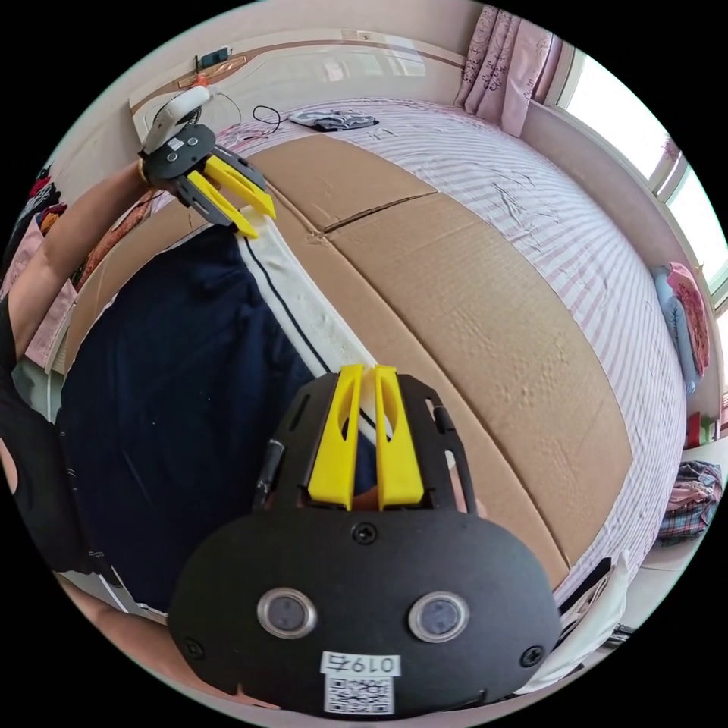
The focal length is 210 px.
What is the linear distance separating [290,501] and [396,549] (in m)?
0.03

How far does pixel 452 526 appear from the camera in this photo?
1.74 inches

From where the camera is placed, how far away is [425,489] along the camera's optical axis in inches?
2.39

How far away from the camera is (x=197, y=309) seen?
7.01 inches

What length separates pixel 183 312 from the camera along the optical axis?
171 millimetres

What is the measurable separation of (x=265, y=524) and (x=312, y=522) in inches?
0.51

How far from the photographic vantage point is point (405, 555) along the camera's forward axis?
39 mm

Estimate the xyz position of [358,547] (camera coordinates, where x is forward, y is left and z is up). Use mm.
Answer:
(41, 2, -43)

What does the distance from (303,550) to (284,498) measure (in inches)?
0.76

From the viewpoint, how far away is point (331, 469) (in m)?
0.07

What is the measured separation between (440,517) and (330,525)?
29mm

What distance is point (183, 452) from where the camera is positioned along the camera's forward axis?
0.483ft

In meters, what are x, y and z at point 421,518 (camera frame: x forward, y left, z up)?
(0.047, -0.015, -0.039)

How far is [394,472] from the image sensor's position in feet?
0.22

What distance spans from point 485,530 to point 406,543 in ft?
0.07

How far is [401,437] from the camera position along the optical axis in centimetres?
7.8

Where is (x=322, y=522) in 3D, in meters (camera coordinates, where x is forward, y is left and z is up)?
(0.047, 0.011, -0.040)
